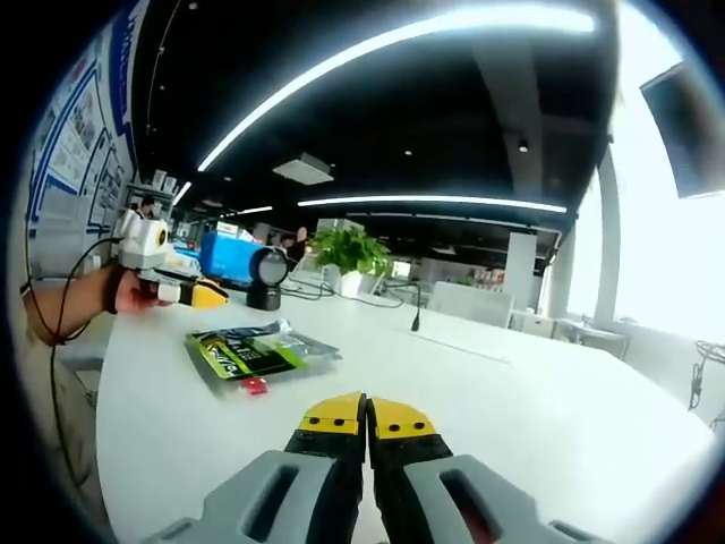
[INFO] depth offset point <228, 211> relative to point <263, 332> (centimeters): 499
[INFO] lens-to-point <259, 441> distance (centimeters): 12
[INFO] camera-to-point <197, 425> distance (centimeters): 10
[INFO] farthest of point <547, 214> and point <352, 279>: point <547, 214>
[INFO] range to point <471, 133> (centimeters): 233
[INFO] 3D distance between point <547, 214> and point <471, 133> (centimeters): 255
